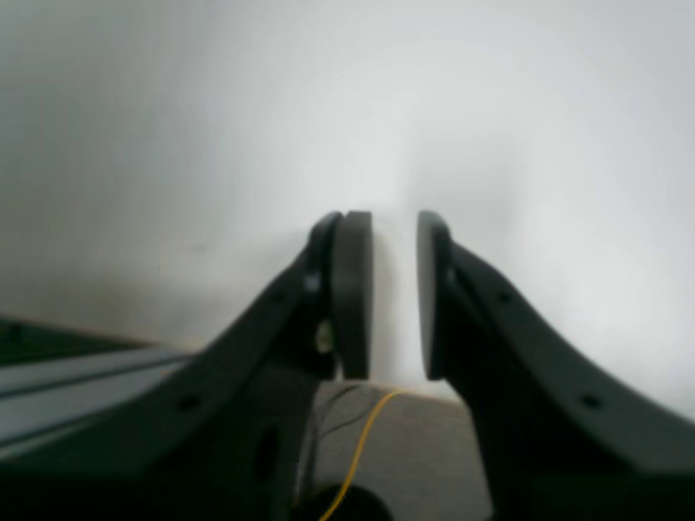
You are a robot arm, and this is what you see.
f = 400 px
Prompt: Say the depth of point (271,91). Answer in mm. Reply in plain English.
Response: About 173 mm.

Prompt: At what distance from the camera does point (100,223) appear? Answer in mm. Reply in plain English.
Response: Around 174 mm.

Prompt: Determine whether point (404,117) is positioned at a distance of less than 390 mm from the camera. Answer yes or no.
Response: yes

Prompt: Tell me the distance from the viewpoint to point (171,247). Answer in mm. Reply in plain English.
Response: Maybe 170 mm.

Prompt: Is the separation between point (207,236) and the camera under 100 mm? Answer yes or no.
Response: no

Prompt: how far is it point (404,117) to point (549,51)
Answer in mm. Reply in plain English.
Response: Roughly 72 mm in a straight line.

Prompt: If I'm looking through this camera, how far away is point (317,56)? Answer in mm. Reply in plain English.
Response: Roughly 173 mm from the viewpoint.

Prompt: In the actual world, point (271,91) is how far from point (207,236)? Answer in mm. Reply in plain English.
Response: About 67 mm, straight-line.

